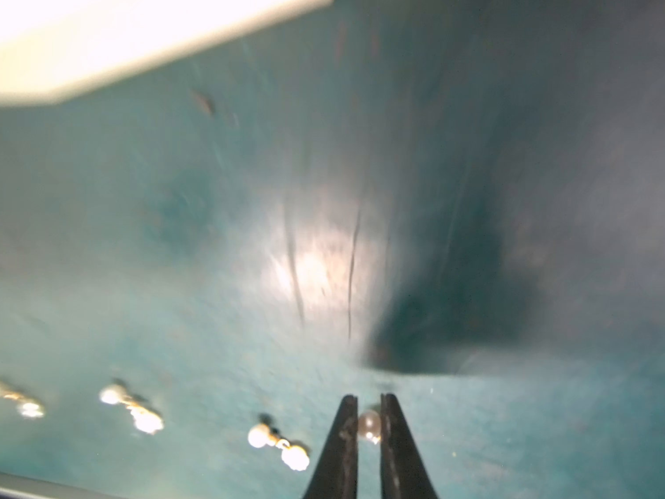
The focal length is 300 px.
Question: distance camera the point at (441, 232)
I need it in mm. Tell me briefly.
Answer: About 81 mm.

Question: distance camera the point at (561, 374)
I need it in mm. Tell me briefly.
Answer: About 88 mm.

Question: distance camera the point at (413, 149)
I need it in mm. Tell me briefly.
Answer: About 75 mm.

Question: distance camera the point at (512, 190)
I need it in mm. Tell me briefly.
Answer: About 71 mm.

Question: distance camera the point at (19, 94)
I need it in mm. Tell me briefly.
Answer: About 105 mm.

